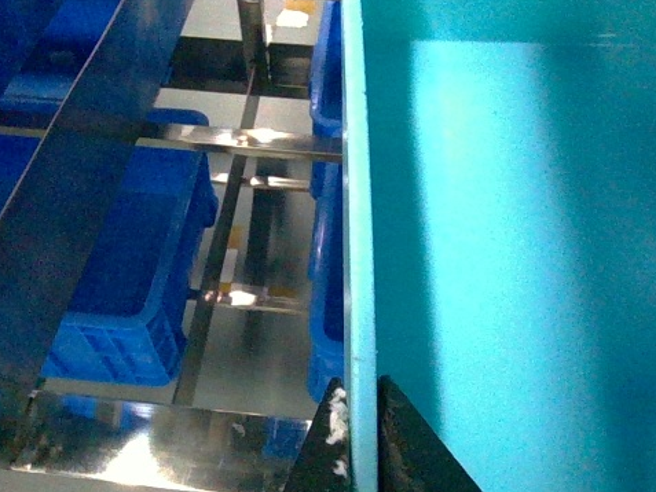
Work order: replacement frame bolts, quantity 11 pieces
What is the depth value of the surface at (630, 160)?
21cm

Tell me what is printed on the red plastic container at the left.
The container there is blue, not red, and no print is visible.

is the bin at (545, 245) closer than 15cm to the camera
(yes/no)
no

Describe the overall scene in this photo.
A smooth turquoise surface with a raised pale edge fills the right side of the view. To the left is a shiny metal frame with blue plastic containers in and around it. Dark gripper tips show at the bottom, one with worn white patches.

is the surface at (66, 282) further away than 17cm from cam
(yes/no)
yes

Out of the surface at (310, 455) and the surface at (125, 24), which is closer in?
the surface at (310, 455)

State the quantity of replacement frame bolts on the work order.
The work order lists 11 pieces.

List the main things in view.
Blue plastic containers, metal bars, a turquoise surface, dark gripper tips, a pale floor.

